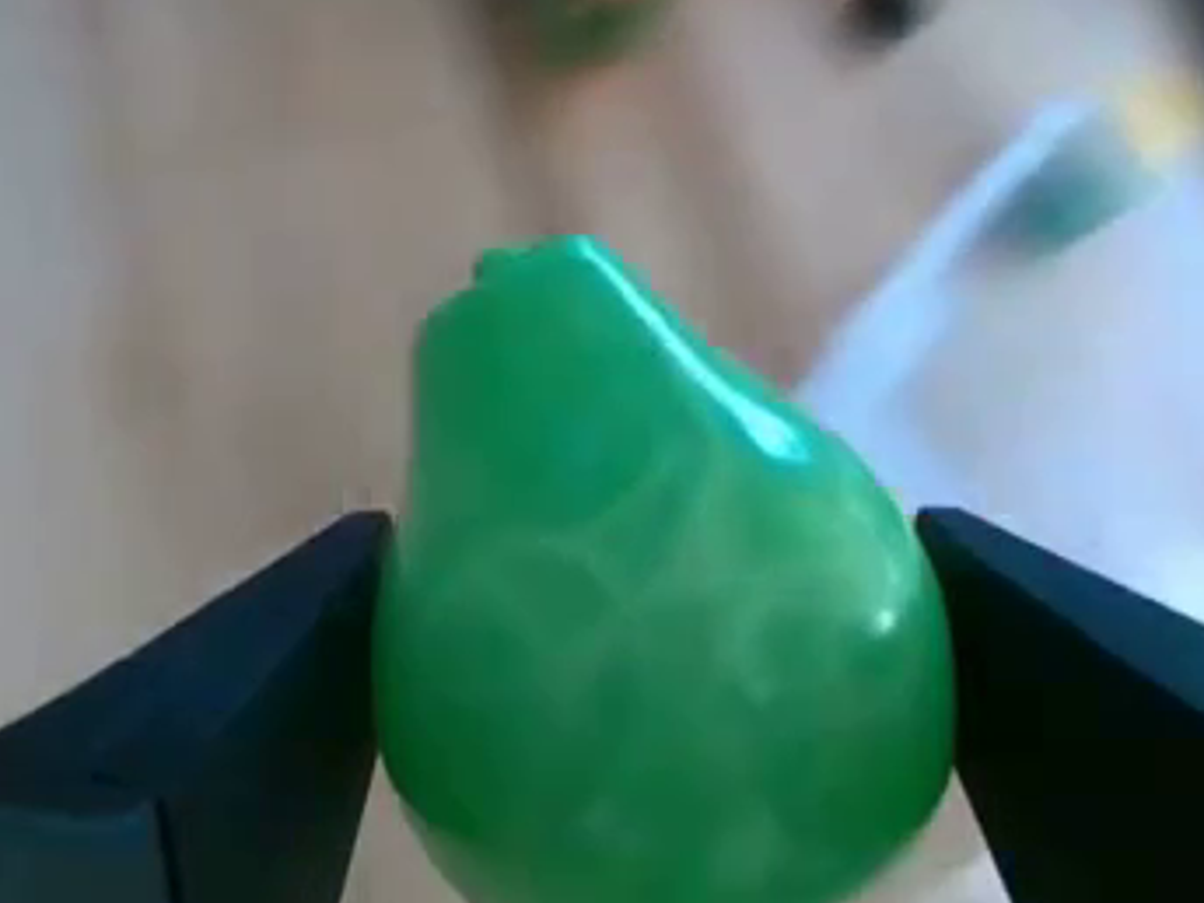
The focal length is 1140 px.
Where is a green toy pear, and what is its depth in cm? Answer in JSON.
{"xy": [666, 642], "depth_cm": 7.9}
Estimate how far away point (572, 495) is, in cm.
8.4
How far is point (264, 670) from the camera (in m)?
0.072
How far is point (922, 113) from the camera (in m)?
0.394
